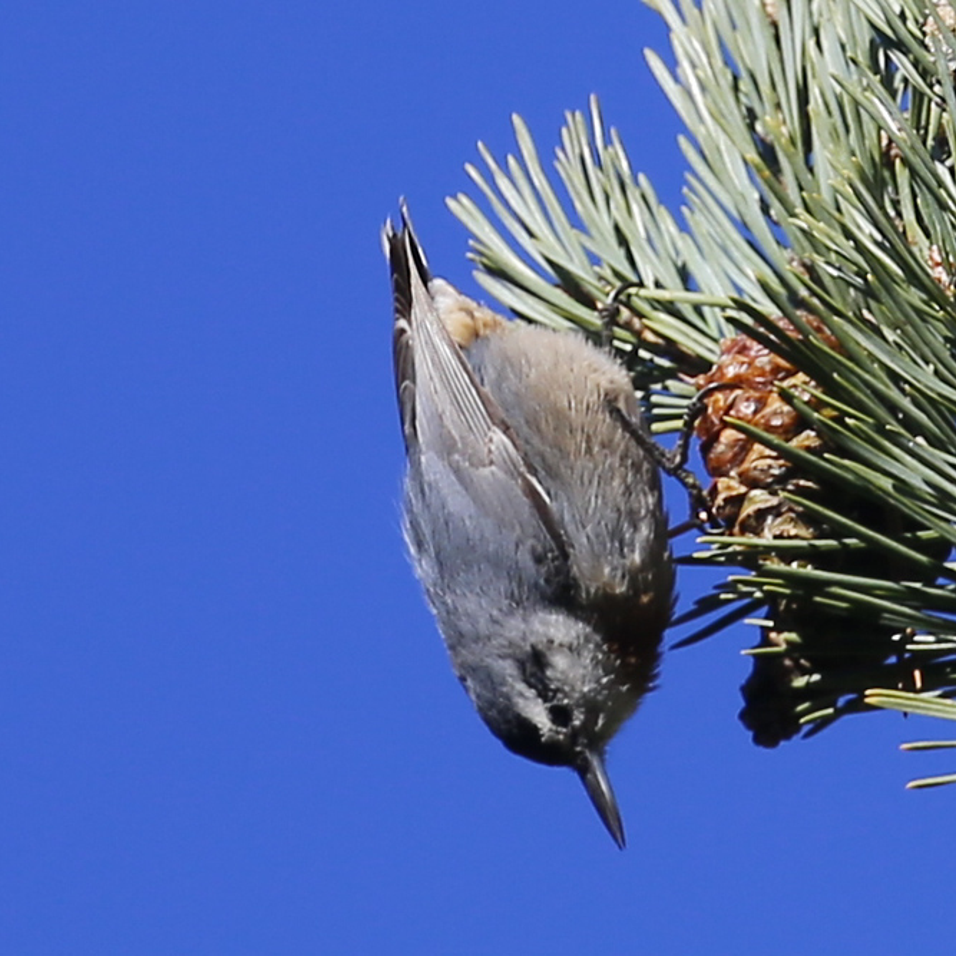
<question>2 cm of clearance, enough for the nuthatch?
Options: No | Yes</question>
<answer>No</answer>
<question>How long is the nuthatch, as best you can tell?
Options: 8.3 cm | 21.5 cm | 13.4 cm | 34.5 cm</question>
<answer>13.4 cm</answer>
